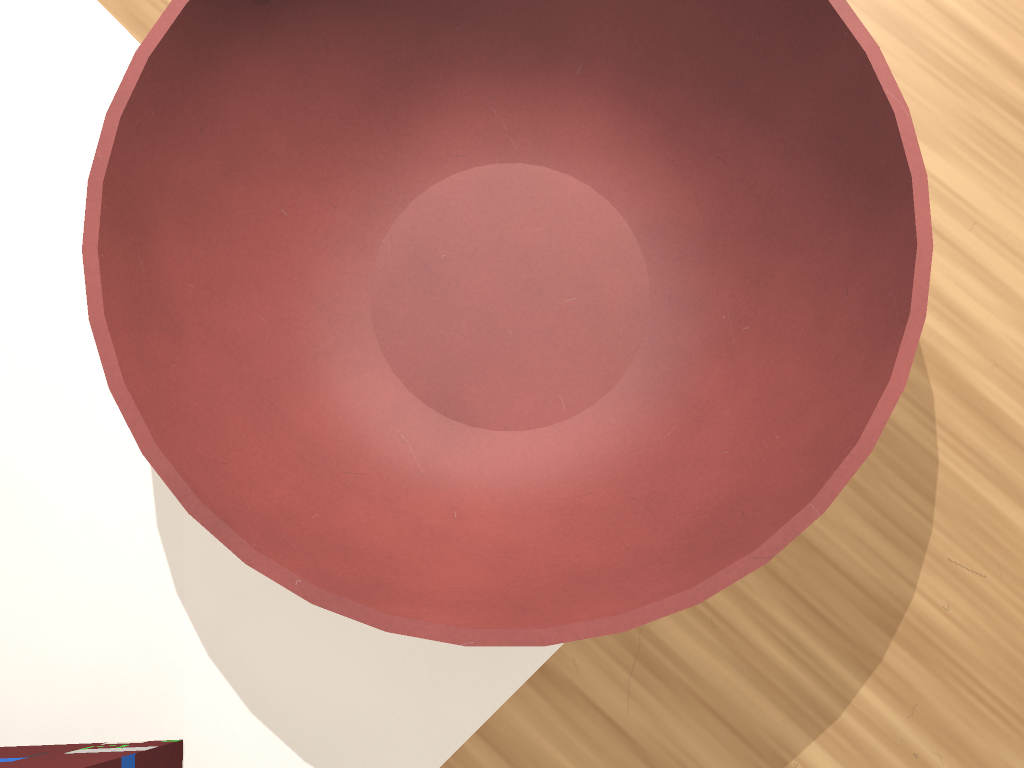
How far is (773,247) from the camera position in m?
0.255

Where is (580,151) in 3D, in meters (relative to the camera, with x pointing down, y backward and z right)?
(-0.056, -0.276, 0.016)

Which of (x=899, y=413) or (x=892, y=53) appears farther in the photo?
(x=892, y=53)

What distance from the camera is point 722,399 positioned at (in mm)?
252

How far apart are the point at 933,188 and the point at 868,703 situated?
0.124 meters

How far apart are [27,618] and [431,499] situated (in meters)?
0.096

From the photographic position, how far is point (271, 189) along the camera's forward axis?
26.1 centimetres

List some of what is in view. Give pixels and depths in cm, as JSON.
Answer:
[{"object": "bowl", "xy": [507, 294], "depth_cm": 27.0}]

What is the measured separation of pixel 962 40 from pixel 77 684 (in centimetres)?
26.2

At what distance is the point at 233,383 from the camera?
0.798 feet

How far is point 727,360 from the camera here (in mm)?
256

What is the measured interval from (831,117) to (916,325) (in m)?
0.052

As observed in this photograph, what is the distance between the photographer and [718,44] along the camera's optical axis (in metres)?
0.253

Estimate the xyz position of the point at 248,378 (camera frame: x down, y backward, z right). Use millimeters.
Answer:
(-1, -247, -57)

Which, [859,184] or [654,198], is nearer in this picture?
[859,184]

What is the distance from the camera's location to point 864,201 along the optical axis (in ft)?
0.765

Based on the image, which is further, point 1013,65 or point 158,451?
point 1013,65

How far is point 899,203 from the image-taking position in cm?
22.3
